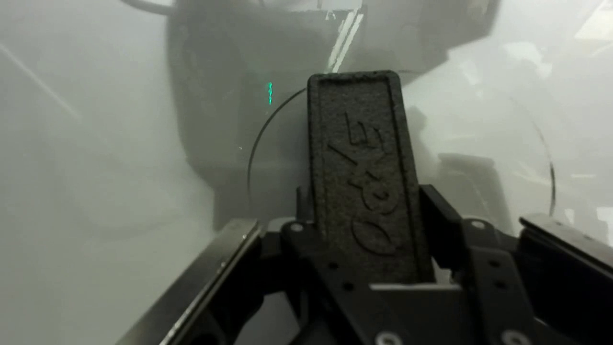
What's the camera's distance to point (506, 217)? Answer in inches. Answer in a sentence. The camera sees point (506, 217) at a depth of 6.6 in.
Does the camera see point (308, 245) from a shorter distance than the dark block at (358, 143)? Yes
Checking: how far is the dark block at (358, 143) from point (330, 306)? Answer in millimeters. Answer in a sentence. The dark block at (358, 143) and point (330, 306) are 87 mm apart.
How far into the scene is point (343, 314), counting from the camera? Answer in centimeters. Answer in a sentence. The camera sees point (343, 314) at a depth of 7.6 cm.
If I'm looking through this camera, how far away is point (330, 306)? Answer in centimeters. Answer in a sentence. Point (330, 306) appears at a camera distance of 8.3 cm.
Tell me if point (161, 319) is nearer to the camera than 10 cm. Yes
